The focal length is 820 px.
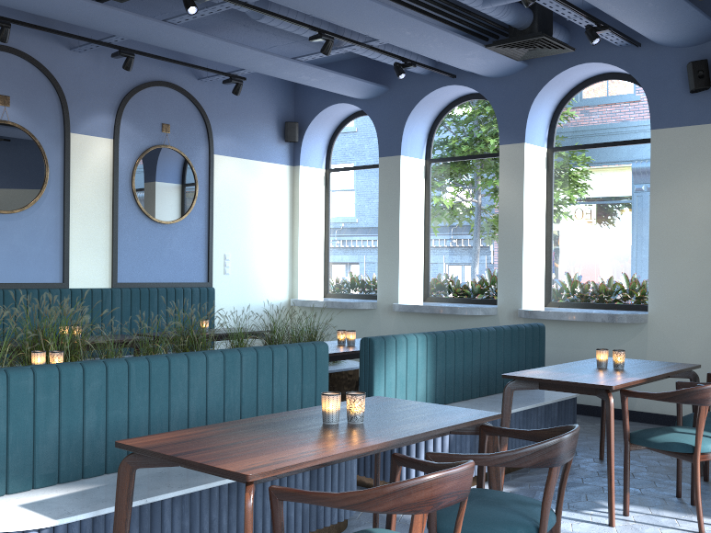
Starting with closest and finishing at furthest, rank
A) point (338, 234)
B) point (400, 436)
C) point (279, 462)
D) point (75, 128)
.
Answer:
point (279, 462) → point (400, 436) → point (75, 128) → point (338, 234)

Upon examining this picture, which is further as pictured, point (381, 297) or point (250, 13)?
point (381, 297)

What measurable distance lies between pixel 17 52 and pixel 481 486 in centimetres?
634

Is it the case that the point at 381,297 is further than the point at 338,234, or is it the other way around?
the point at 338,234

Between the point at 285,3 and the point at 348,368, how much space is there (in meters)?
3.20

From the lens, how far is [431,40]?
7208 mm

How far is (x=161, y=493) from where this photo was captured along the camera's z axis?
3.29 meters

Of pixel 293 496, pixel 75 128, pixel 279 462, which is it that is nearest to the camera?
pixel 293 496

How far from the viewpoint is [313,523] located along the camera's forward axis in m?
3.98

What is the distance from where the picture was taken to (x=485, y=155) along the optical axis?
9.11 m

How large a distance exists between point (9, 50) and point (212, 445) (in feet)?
20.0

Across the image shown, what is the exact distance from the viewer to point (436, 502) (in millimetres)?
2309

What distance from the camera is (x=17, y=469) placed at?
3.28 meters

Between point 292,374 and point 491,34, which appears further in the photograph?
point 491,34

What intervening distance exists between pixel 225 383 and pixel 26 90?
494 cm

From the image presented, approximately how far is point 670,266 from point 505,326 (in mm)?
2044

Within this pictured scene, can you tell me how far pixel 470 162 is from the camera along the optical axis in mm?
9255

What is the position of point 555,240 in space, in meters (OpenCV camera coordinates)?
(2.10, -0.28, 8.55)

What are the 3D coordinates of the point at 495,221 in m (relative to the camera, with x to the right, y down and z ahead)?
(1.55, -0.51, 9.03)

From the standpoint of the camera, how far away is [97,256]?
327 inches

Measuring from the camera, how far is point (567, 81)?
27.0 feet

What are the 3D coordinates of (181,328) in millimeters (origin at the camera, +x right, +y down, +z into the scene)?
(-1445, 517, 6813)

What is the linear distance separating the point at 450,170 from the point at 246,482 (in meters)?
7.34
